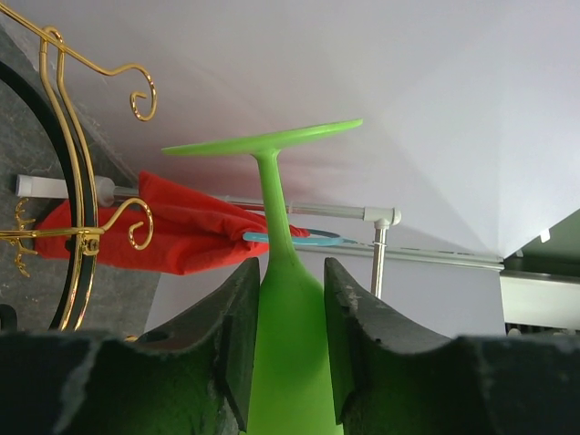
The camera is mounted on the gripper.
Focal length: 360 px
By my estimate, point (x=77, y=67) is 51.1 cm from the camera.
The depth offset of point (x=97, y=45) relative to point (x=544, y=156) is -9.0 cm.
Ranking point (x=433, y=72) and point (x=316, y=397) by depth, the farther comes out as point (x=433, y=72).
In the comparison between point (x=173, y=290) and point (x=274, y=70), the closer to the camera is point (x=274, y=70).
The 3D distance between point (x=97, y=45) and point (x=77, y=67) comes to 6.3 cm.
